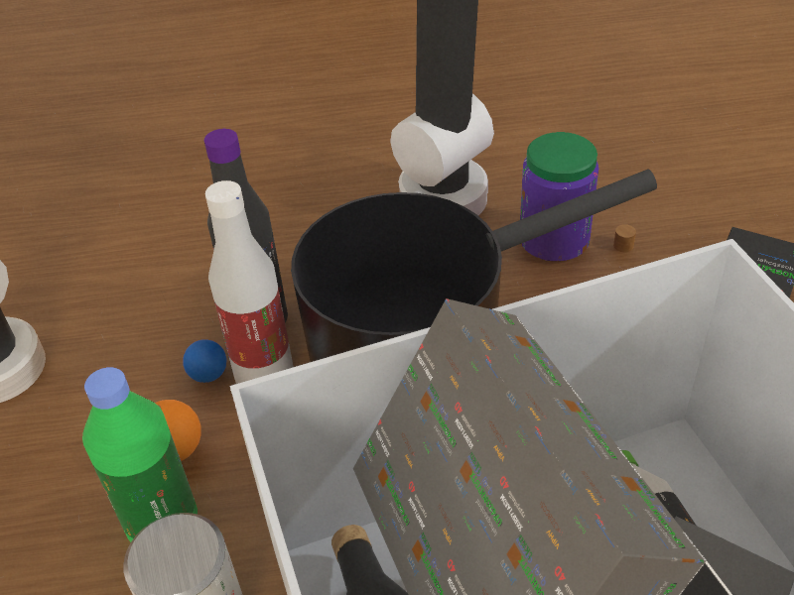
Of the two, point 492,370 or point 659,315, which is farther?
point 659,315

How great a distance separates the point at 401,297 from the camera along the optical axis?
3.316 ft

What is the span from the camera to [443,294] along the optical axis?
3.319 feet

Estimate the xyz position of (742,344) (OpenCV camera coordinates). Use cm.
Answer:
(27.6, 3.8, 74.9)

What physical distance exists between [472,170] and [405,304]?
0.211 metres

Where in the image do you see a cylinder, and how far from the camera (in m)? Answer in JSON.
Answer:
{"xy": [624, 238], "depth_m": 1.037}

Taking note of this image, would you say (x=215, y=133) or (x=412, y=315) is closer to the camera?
(x=215, y=133)

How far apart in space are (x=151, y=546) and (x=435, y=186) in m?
0.547

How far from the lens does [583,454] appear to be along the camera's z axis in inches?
20.73

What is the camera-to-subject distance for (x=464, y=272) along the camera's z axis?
0.993 m

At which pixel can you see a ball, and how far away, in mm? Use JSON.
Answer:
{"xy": [204, 361], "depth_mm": 915}

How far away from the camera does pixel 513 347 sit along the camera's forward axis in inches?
24.07

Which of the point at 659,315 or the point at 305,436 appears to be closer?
the point at 305,436

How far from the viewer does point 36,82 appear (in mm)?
1373

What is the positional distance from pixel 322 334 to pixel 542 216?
0.796 feet

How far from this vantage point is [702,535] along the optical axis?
671 millimetres

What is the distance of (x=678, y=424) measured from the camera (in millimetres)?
874

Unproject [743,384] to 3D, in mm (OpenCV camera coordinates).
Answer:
(282, 71, 763)

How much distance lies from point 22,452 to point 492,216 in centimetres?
56.9
